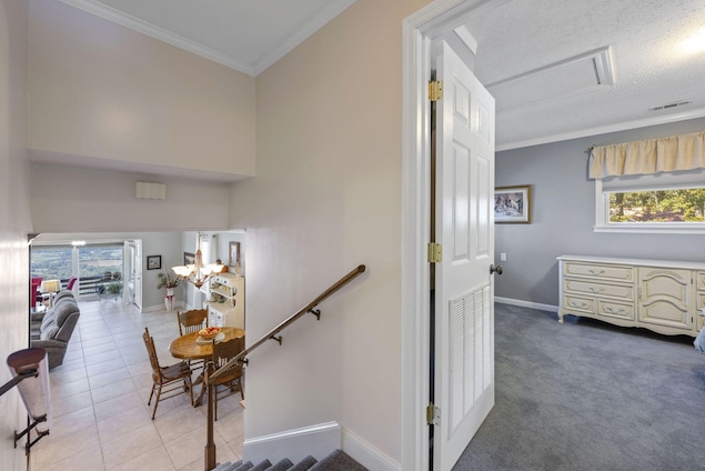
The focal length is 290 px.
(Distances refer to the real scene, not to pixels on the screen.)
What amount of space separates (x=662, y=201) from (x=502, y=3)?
4.15 metres

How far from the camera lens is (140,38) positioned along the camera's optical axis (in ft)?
6.32

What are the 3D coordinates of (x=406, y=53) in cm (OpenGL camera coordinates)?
(26, 85, -134)

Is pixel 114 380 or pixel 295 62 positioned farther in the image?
pixel 114 380

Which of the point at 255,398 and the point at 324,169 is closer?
the point at 324,169

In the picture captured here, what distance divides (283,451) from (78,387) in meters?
4.15

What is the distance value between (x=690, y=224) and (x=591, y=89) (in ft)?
7.21

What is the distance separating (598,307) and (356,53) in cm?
424

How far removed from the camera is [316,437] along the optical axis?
5.68ft

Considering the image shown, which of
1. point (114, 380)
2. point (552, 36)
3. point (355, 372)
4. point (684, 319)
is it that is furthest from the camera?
point (114, 380)

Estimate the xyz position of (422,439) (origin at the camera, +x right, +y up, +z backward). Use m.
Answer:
(0.33, -0.96, -1.34)

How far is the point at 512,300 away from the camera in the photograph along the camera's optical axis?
15.7 ft

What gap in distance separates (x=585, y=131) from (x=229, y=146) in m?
4.68

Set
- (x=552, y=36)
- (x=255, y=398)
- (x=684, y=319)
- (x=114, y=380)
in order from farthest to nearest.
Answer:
(x=114, y=380)
(x=684, y=319)
(x=255, y=398)
(x=552, y=36)

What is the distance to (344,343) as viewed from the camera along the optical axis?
5.41 feet

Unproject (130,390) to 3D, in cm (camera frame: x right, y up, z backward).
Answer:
(-320, -224, -413)

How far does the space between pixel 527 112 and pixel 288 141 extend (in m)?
3.04

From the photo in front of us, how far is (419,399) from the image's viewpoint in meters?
1.33

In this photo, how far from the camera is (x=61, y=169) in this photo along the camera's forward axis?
6.65 ft

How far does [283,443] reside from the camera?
78.8 inches

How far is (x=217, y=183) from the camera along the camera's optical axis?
2.76 meters

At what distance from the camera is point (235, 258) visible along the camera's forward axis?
220 inches

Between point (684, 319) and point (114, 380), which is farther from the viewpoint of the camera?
point (114, 380)
